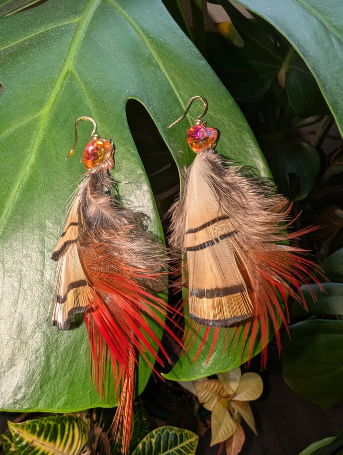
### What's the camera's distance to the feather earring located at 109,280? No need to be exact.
Estimated at 18 cm.

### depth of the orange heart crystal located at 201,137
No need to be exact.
I'd say 19 cm.

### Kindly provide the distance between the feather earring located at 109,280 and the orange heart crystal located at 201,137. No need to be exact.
~6 cm

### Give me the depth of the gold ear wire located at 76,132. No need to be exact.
Roughly 19 cm.

